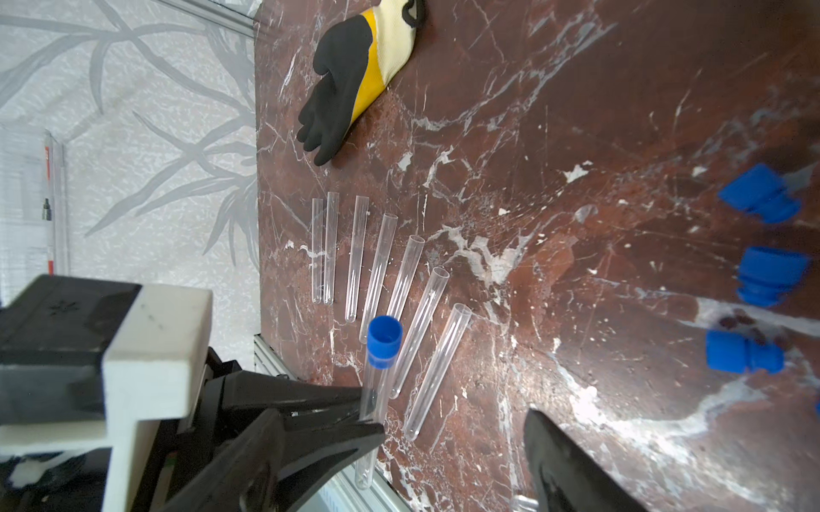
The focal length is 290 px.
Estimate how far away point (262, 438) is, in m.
0.082
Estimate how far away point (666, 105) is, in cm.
14.0
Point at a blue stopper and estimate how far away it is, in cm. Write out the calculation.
Pixel: (385, 327)
Endpoints: (382, 369), (386, 316)
Apparent size = √((386 − 382)² + (369 − 316)²) = 53 px
Actual size ≈ 2.4 cm
Depth = focal length × actual size ÷ apparent size = 290 × 2.4 ÷ 53 = 13.1 cm
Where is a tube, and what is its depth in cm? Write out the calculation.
Pixel: (360, 214)
Endpoints: (348, 322), (362, 196)
Apparent size = √((362 − 348)² + (322 − 196)²) = 127 px
Actual size ≈ 15.4 cm
Depth = focal length × actual size ÷ apparent size = 290 × 15.4 ÷ 127 = 35.2 cm
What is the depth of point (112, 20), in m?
0.558
